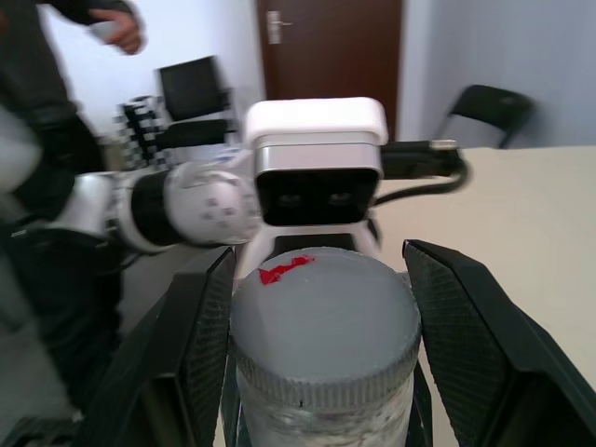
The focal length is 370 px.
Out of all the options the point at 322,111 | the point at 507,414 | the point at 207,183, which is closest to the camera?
the point at 507,414

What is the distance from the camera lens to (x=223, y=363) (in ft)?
0.267

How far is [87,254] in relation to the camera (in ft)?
0.947

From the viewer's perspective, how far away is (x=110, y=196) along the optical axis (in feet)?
0.940

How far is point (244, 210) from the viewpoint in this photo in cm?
24.8

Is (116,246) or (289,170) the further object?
(116,246)

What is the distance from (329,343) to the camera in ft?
0.252

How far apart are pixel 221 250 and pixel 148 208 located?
8.02 inches

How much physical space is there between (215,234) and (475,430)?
0.713ft

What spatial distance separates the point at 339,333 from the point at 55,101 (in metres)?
1.069

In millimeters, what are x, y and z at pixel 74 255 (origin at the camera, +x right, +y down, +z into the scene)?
(-172, 27, 286)

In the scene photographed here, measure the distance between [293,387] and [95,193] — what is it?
0.270 metres

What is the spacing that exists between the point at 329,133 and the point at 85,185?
0.242m

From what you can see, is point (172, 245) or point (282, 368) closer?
point (282, 368)

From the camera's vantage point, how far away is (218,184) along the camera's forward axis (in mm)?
243

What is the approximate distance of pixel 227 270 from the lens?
8.9 centimetres

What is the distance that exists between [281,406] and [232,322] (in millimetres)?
21

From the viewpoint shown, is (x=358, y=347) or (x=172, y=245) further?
(x=172, y=245)

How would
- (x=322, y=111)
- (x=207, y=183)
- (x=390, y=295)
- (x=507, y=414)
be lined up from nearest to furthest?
(x=507, y=414), (x=390, y=295), (x=322, y=111), (x=207, y=183)

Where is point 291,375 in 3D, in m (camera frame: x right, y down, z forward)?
(0.000, 0.030, 0.072)

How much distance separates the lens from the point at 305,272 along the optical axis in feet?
0.312

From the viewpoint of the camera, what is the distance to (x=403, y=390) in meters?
0.077

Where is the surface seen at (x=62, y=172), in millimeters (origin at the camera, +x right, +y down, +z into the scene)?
(-181, -38, 286)
